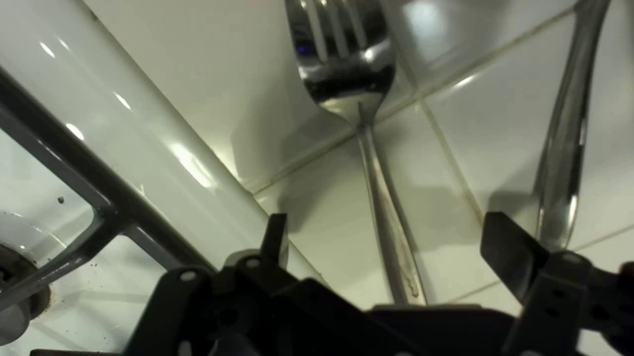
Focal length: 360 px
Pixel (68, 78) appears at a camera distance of 13.6 cm.
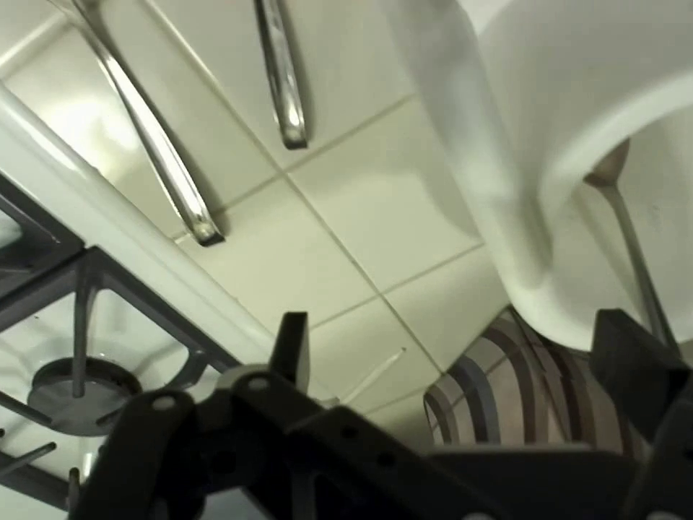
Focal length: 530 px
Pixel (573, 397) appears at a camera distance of 33.2 cm.
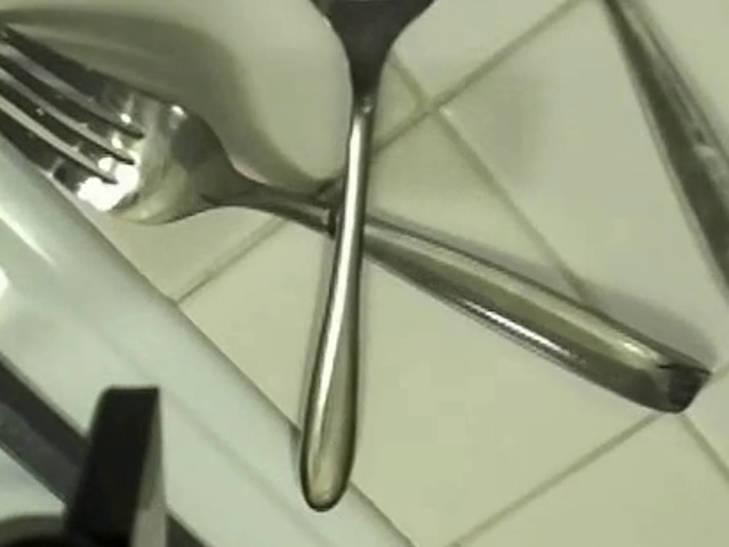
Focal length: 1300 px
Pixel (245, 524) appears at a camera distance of 36.8 cm.
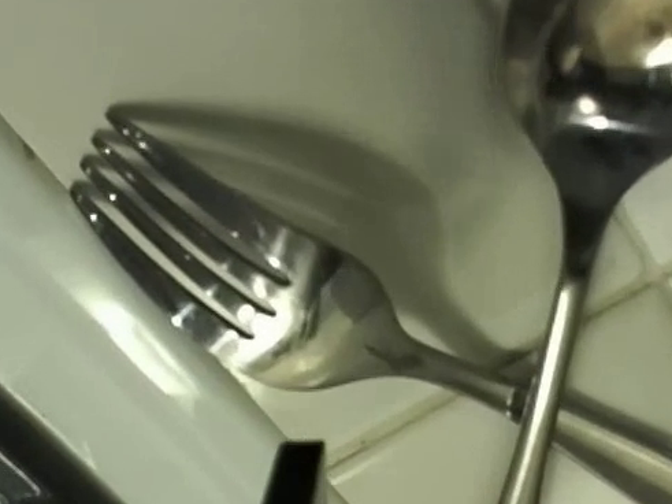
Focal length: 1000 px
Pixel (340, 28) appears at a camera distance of 17.2 cm.
